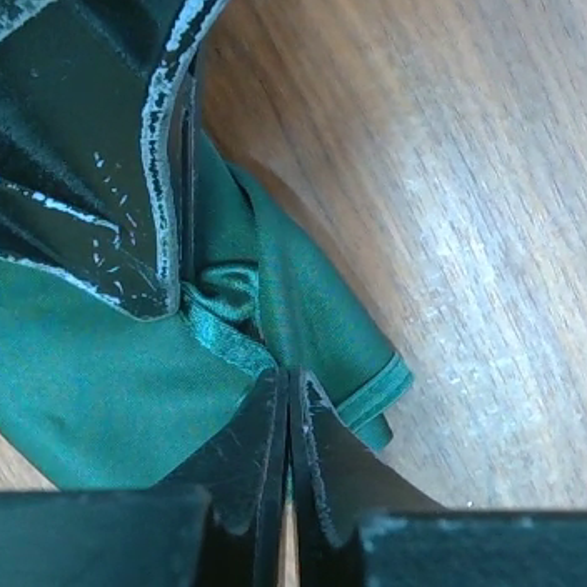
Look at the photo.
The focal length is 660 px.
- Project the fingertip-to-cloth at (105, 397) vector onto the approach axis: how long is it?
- around 0.2 inches
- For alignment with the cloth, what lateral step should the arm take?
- left 1.8 inches
